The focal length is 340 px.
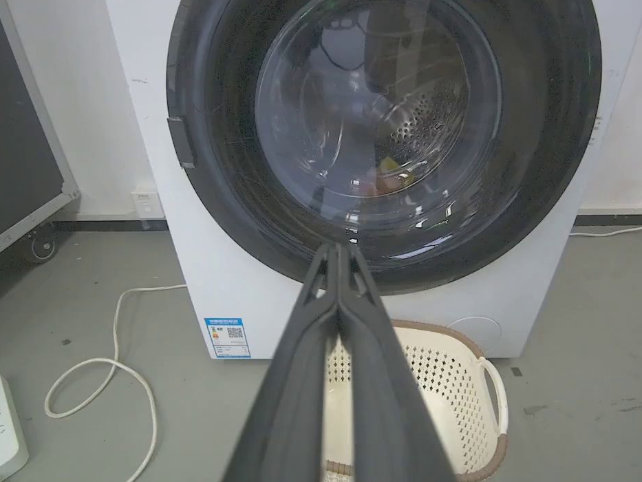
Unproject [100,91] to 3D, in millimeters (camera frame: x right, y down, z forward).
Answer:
(-632, -429, 970)

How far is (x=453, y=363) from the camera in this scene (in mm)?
555

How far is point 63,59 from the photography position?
0.928m

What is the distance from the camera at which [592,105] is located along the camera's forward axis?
0.338m

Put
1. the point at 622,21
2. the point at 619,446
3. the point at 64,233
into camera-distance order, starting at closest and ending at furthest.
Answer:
1. the point at 622,21
2. the point at 619,446
3. the point at 64,233

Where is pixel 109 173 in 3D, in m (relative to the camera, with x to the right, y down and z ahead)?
(-0.683, -0.216, 1.109)

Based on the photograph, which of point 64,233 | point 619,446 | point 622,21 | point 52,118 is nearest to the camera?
point 622,21

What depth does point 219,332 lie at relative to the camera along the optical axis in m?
0.642

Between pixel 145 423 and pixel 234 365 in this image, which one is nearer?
pixel 145 423

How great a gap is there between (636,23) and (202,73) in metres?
0.495

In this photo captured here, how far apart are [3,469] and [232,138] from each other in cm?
64.9

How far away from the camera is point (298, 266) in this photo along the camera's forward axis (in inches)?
19.33

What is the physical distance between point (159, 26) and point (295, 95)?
0.168 m

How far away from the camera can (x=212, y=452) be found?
56.4cm

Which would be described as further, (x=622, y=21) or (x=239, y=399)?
(x=239, y=399)

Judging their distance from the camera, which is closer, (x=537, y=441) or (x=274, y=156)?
(x=274, y=156)

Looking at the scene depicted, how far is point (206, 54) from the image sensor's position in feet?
1.221

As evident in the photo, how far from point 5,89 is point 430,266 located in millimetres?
1137

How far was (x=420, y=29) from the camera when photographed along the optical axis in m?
0.371

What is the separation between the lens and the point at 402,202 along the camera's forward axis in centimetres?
49.6

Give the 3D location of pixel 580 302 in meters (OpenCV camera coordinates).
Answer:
(0.643, 0.154, 0.780)

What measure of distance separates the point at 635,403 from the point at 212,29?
898mm

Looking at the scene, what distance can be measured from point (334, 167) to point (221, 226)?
18.0 cm
